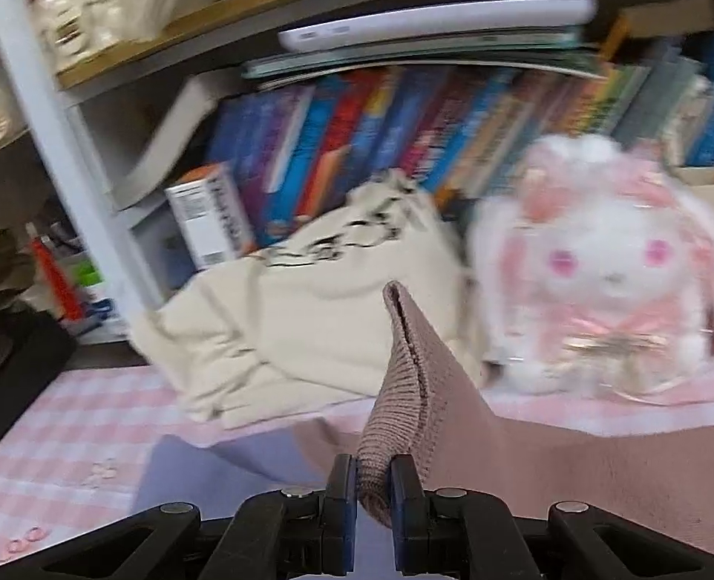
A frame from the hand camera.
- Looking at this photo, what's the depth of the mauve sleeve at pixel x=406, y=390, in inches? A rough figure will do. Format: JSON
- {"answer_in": 6}
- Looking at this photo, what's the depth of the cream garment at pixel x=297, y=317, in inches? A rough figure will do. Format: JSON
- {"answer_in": 19}
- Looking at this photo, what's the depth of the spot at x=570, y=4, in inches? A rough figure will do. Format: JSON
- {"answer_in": 12}
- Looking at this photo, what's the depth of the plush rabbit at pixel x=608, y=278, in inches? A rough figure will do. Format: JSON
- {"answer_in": 13}
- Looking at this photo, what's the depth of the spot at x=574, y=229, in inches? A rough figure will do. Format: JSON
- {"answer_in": 13}
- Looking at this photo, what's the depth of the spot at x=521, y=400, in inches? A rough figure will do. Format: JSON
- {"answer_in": 16}
